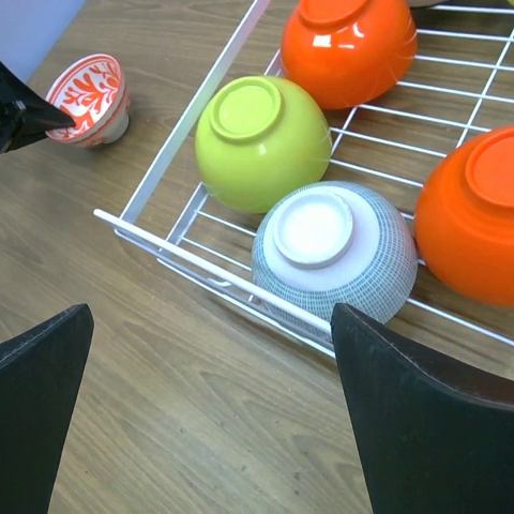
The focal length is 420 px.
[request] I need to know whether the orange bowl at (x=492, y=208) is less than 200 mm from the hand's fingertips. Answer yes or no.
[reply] Yes.
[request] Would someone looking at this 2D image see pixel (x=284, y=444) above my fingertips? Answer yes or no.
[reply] No.
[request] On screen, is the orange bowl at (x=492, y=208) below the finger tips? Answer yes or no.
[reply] No.
